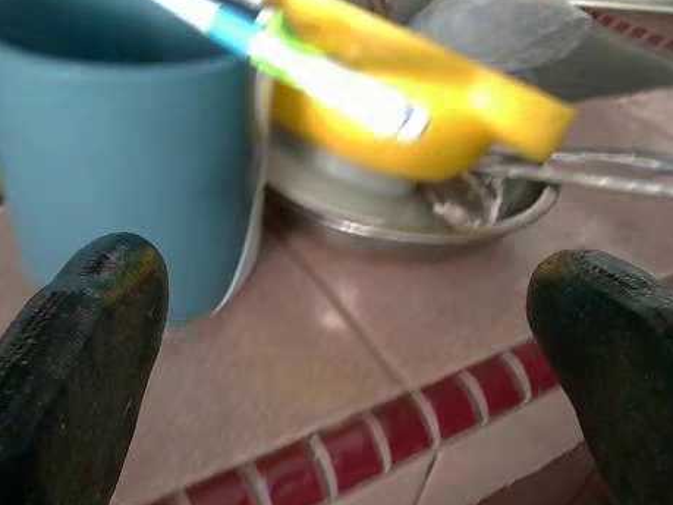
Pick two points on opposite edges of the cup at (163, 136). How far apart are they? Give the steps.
Real size ≈ 6.9 cm
Edges: (3, 180), (259, 111)
Apparent size = √((259 - 3)² + (180 - 111)²) = 265 px
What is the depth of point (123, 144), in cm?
13.4
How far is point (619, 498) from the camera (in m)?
0.08
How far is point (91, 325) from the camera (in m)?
0.07
